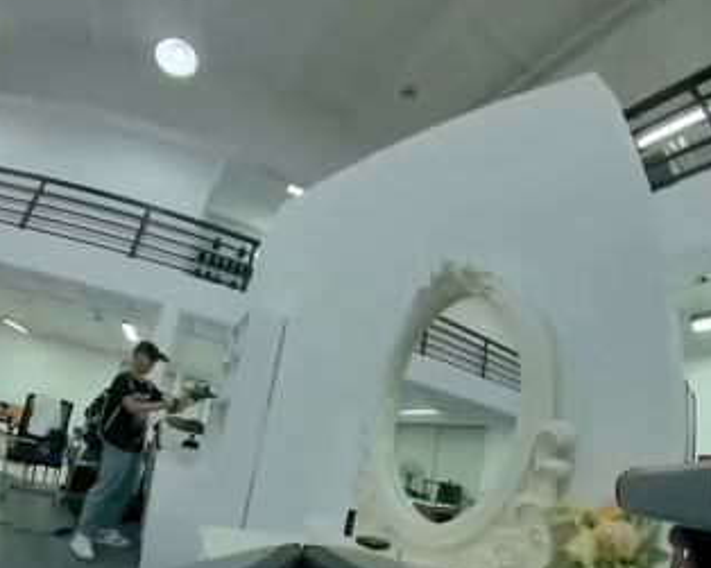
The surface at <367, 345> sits 1.25 m from the camera.
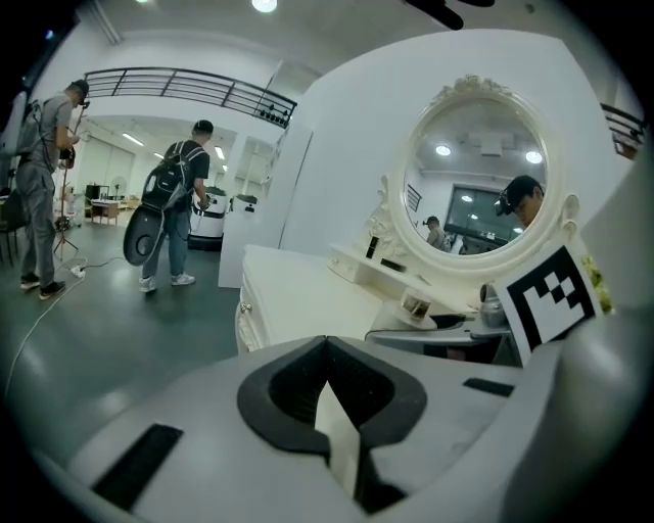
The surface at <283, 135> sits 1.41 m from the camera.
